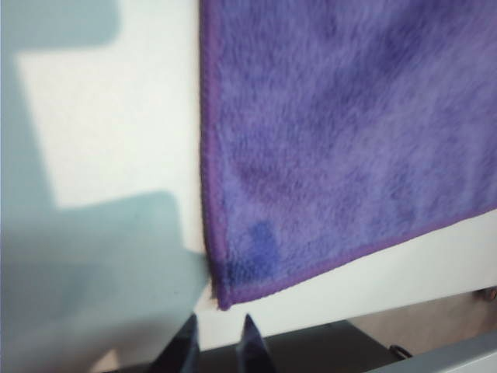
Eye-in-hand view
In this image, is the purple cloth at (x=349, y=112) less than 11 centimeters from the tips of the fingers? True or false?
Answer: true
